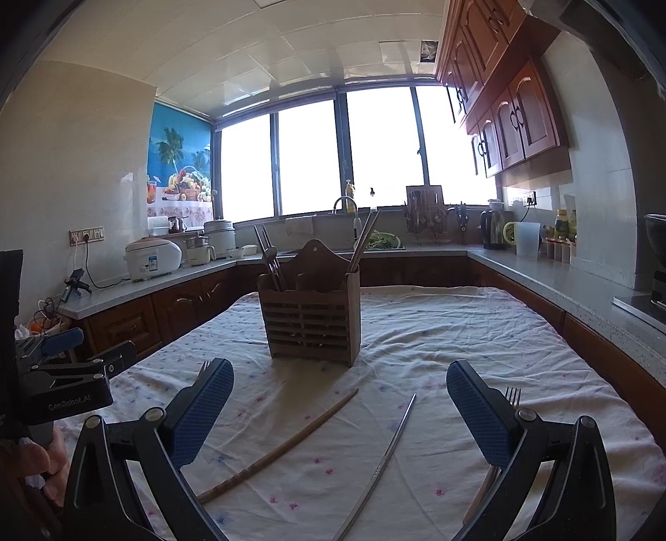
Operator: Say the depth of the metal chopstick at (385,458). Give it in inches. Just the number.
Robot: 7.7
Operator: Depth comparison between the wooden chopstick at (287,443) and point (315,207): which is farther?
Robot: point (315,207)
Operator: the camera and point (538,296) more than 40 inches apart?
Robot: No.
